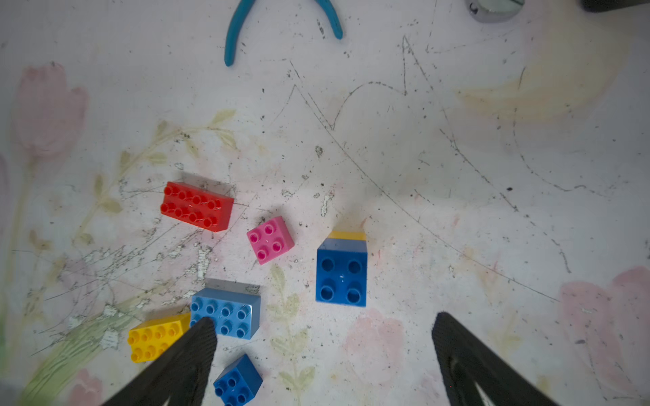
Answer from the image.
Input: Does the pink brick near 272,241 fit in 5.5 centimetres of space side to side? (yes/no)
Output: Yes.
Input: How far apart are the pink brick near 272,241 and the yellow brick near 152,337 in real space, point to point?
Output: That's roughly 15.9 centimetres.
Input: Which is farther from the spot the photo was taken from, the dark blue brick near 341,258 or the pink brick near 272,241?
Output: the pink brick
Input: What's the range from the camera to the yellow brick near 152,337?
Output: Roughly 23.1 centimetres.
